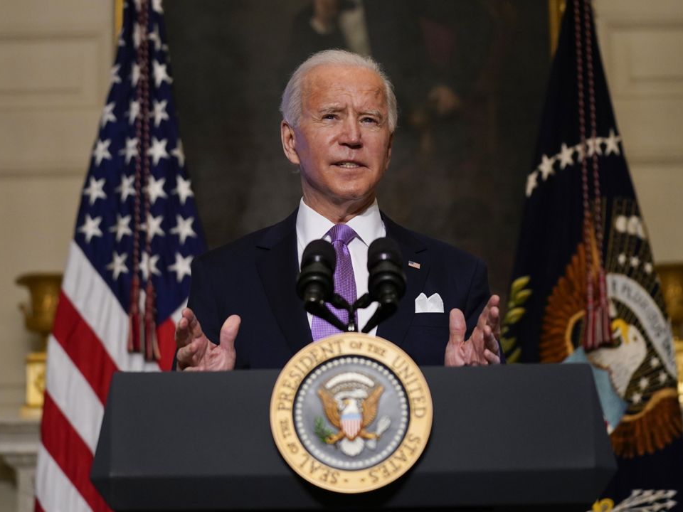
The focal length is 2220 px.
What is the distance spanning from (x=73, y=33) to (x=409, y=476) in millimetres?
8312

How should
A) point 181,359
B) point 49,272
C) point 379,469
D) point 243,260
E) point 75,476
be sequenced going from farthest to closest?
point 49,272 → point 75,476 → point 243,260 → point 181,359 → point 379,469

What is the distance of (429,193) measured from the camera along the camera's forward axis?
10794 mm

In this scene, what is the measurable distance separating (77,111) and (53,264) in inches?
32.4

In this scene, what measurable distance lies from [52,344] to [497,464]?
6.10 meters

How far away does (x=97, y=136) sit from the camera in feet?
31.8

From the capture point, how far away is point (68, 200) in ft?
35.9

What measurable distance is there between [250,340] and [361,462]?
1.56m

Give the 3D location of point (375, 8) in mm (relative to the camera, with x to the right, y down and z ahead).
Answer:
(167, -1228, 10983)

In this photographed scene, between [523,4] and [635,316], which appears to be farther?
[523,4]

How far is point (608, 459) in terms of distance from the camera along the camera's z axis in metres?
3.25

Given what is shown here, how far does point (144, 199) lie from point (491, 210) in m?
2.02

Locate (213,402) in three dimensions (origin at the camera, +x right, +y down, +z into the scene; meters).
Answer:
(-0.19, 0.21, 3.24)

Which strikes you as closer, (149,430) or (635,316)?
(149,430)

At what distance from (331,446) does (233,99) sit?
308 inches

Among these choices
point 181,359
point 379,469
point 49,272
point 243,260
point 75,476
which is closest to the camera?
point 379,469

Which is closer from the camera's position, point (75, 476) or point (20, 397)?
point (75, 476)

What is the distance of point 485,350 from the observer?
4069mm

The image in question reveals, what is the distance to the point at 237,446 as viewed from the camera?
320 centimetres

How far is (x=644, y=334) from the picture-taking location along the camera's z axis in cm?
919

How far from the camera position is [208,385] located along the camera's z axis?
3255 millimetres

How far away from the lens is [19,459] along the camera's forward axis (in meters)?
9.81

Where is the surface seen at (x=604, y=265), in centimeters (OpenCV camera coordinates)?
(111, 4, 936)
